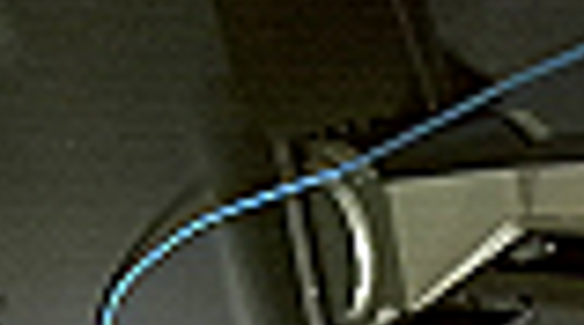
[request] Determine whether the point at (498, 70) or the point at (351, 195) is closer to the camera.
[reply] The point at (351, 195).
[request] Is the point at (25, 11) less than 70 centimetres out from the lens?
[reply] Yes.
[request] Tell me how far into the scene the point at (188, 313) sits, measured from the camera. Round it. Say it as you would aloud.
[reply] Forty-two centimetres.
